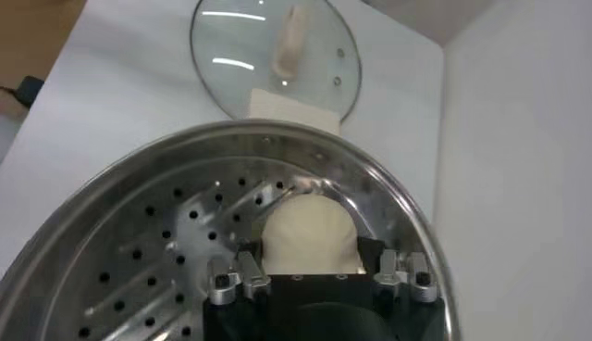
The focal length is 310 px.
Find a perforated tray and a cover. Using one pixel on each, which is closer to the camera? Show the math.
Perforated tray: pixel (139, 268), depth ≈ 22.7 cm
Cover: pixel (274, 51), depth ≈ 48.5 cm
Comparison: 22.7 < 48.5
Closer to the camera: perforated tray
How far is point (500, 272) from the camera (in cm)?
41.9
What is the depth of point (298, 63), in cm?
45.5
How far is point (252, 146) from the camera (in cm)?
25.2
